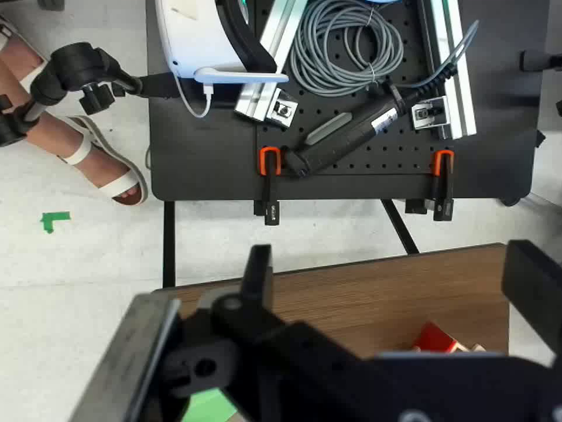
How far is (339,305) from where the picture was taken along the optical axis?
2.275 ft

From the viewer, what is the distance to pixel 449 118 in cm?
58.3

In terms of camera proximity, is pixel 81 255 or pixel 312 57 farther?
pixel 81 255

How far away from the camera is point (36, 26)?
1.207 m

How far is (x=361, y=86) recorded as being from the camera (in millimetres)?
592

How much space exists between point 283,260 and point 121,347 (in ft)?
4.389

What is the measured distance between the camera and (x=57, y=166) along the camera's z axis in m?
1.291

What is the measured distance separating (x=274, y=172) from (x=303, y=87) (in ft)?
0.404

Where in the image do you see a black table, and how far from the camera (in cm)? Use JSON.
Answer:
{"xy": [490, 156], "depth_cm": 65.1}

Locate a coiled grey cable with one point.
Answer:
(312,61)

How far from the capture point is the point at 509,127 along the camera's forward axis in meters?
0.647

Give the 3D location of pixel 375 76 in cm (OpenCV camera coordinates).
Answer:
(13.1, -18.6, 58.4)

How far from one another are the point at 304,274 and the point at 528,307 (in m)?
0.549

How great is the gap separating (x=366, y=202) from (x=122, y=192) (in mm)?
750

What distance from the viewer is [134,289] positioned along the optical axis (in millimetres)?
1395

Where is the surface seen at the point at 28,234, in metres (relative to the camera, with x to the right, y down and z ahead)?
(-0.723, 0.069, 1.313)

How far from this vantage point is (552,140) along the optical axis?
4.636 ft

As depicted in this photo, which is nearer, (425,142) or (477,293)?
(425,142)

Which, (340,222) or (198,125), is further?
(340,222)
